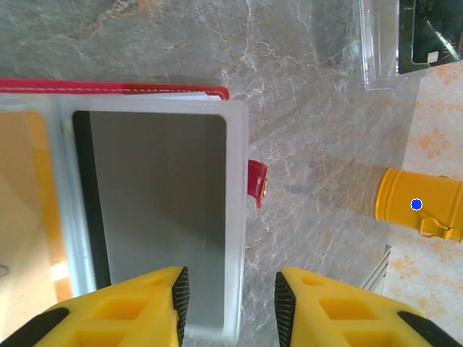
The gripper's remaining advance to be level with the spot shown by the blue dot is 295 millimeters.
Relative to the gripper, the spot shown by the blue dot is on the right.
